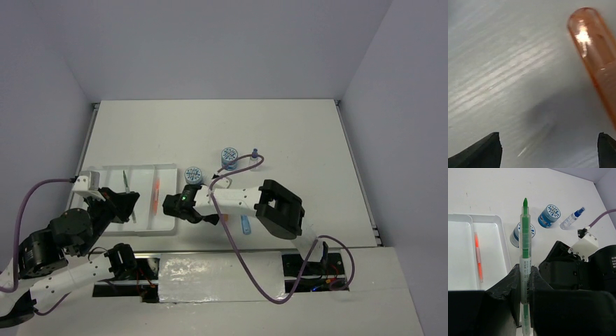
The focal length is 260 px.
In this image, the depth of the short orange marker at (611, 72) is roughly sixteen centimetres.
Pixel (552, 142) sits eighteen centimetres from the camera.
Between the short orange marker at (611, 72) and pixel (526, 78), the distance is six centimetres.
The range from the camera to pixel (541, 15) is seventeen centimetres.
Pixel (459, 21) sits eighteen centimetres from the camera.
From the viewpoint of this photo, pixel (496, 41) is eighteen centimetres away.
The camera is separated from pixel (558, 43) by seventeen centimetres.
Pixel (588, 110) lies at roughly seventeen centimetres from the camera.
